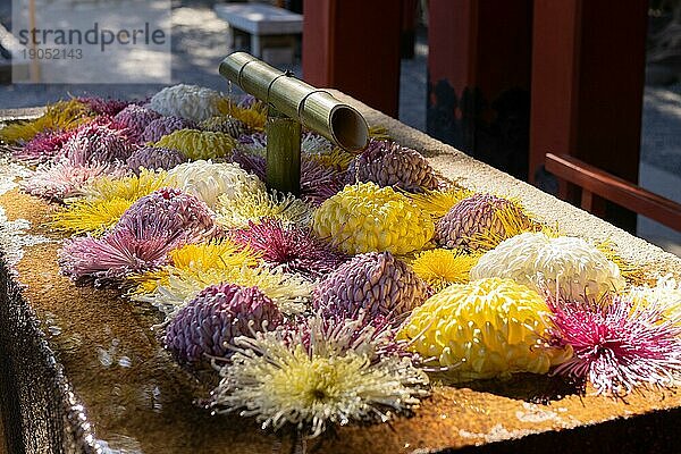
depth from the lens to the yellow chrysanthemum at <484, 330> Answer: about 1.34 m
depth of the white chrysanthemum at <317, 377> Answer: about 1.28 m
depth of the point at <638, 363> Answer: about 1.35 m
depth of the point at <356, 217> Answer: about 1.60 m
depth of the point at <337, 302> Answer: about 1.41 m
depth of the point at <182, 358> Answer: about 1.36 m
